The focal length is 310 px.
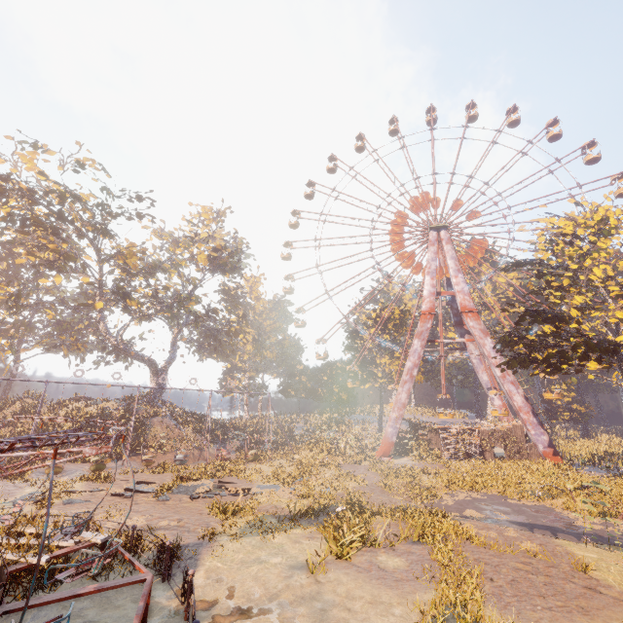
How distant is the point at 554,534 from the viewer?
14.1 metres

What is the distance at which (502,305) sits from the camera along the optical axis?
6175 centimetres

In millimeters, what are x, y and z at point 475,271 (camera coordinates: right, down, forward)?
(33486, -8247, 63594)

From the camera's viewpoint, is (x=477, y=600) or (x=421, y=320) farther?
(x=421, y=320)

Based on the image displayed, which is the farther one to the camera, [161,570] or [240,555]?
[240,555]

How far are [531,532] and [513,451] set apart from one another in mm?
20881

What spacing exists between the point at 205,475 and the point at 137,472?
5145 mm

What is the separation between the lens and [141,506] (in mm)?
14211

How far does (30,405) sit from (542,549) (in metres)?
43.7

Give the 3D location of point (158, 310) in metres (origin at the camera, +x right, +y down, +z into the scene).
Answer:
(-17.32, -0.16, 35.19)

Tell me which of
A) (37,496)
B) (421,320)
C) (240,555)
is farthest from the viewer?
(421,320)

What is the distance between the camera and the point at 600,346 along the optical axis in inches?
701

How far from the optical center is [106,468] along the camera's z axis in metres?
24.5

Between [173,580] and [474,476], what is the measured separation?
2405 cm

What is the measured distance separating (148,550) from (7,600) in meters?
3.39

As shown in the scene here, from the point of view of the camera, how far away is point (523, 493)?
20266 mm

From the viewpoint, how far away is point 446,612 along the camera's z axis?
7.65 metres

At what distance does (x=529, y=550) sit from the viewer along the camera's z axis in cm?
1120

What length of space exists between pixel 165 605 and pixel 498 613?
8237 millimetres

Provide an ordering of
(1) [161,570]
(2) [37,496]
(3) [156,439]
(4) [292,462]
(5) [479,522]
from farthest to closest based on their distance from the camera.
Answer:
(3) [156,439] → (4) [292,462] → (2) [37,496] → (5) [479,522] → (1) [161,570]

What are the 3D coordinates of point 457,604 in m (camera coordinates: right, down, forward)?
(3.62, 7.29, 7.76)

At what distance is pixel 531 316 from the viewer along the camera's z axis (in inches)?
805

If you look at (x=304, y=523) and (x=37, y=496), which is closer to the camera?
(x=304, y=523)
